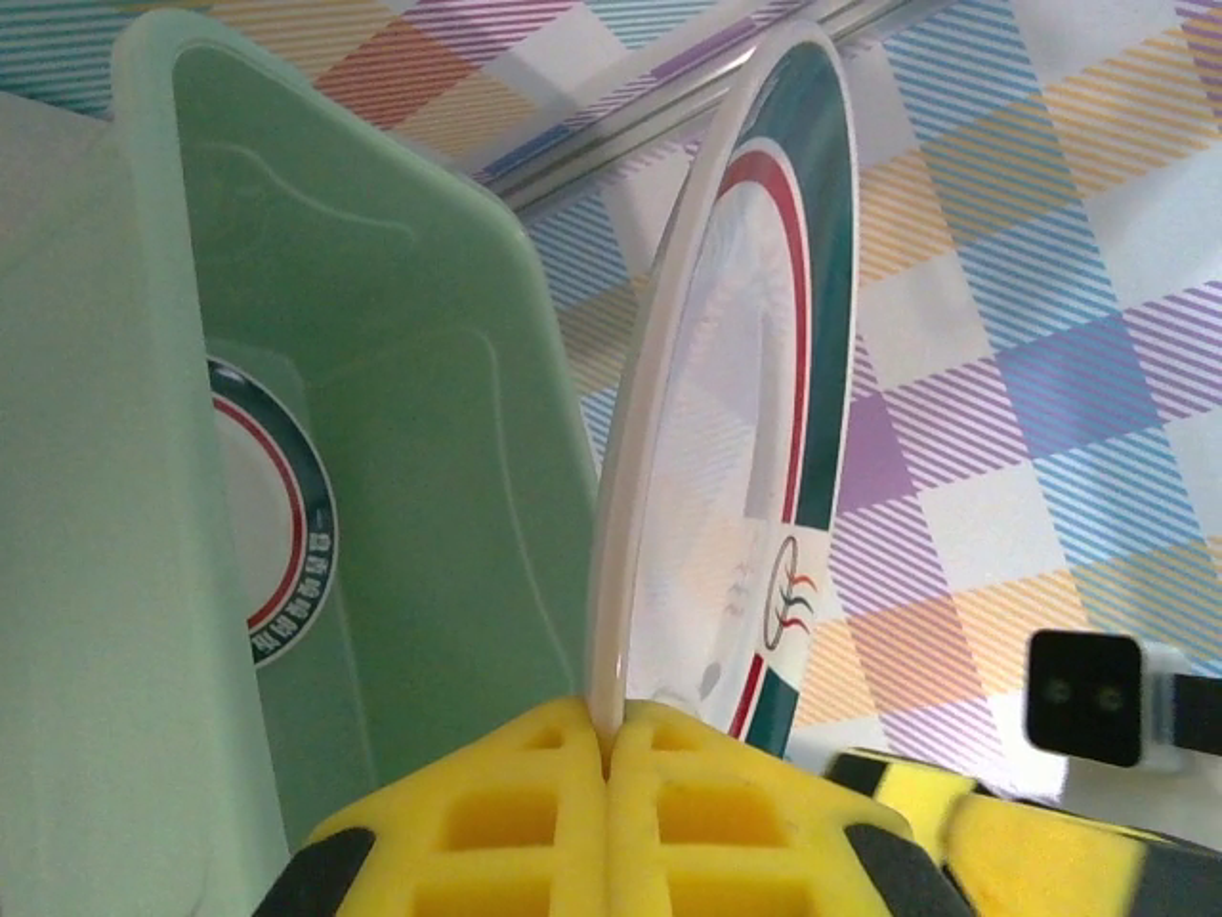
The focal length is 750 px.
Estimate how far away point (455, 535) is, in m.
0.460
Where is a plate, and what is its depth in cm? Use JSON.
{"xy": [281, 501], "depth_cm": 45.2}
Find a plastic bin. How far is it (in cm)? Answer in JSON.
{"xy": [243, 224], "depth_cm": 36.7}
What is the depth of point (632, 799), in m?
0.067
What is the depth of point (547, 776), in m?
0.071
